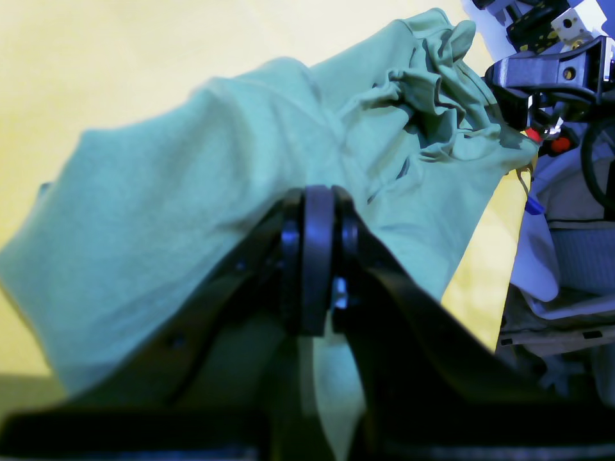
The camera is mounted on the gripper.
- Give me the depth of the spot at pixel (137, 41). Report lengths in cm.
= 15
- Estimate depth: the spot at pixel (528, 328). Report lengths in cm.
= 129
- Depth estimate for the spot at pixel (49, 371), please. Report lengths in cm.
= 11
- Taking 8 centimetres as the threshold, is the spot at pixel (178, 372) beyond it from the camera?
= No.
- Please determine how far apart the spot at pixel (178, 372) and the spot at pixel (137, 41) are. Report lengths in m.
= 0.15
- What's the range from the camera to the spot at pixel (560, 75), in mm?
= 322
